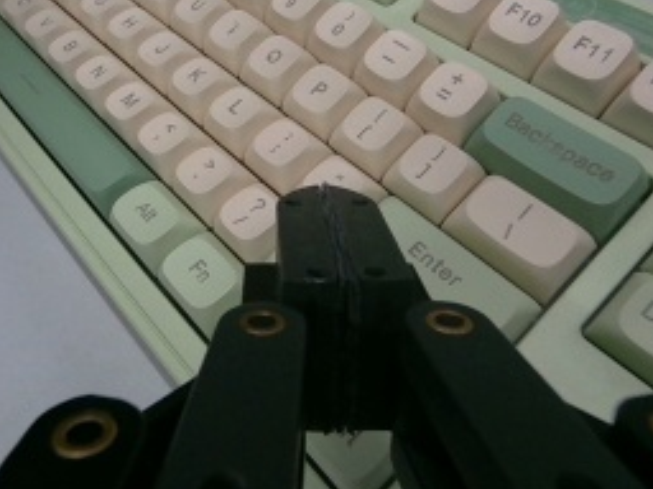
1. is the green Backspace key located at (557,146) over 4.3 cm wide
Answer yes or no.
No.
